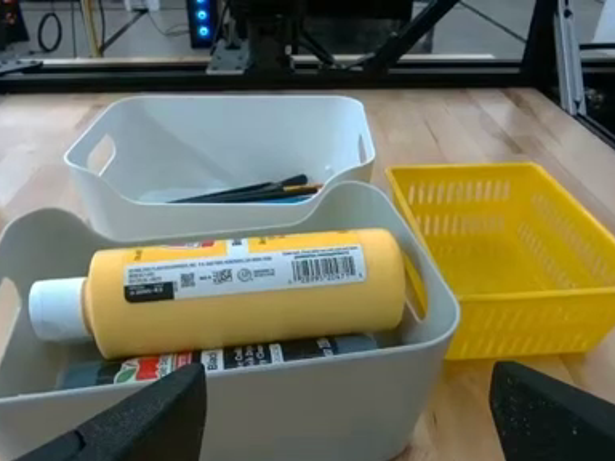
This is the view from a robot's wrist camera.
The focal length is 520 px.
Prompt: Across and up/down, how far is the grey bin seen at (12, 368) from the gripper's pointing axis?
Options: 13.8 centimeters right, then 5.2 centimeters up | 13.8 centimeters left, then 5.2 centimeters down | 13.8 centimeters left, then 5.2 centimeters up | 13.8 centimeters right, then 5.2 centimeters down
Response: 13.8 centimeters left, then 5.2 centimeters down

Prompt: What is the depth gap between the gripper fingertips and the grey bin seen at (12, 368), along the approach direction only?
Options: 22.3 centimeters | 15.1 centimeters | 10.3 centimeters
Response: 10.3 centimeters

